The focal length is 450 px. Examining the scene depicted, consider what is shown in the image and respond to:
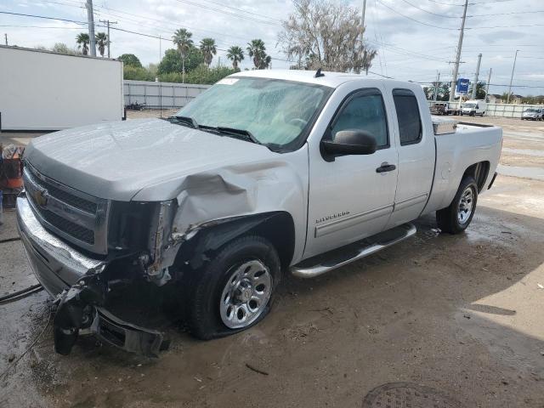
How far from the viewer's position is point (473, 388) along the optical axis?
299cm

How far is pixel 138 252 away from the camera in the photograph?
2.66 metres

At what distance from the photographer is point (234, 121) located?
3852 mm

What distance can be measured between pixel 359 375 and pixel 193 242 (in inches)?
56.9

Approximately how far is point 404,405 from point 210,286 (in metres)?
1.43

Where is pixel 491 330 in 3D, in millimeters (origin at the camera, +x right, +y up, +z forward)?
(1844, -1060, 3766)

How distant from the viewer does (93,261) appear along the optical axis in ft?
8.81

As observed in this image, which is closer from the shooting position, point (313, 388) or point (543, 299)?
point (313, 388)

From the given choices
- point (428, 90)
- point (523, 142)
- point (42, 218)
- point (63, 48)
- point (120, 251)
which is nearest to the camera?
point (120, 251)

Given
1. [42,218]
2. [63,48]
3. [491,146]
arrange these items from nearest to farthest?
[42,218]
[491,146]
[63,48]

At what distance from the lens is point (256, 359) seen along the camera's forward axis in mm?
3137

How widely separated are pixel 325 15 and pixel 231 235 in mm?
39822

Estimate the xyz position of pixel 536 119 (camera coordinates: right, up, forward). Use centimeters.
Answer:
(3256, 1040, 5516)

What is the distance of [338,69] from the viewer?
131 ft

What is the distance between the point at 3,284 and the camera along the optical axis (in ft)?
13.2

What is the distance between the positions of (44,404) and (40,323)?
3.21 ft

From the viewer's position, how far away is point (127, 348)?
266 cm

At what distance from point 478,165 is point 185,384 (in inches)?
202

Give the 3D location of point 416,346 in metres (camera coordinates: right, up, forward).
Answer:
(1.11, -1.09, 3.44)

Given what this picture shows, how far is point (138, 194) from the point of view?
258cm

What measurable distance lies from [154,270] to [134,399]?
0.78 meters

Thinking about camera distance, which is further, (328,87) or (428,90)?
(428,90)

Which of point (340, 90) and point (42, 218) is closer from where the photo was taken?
point (42, 218)
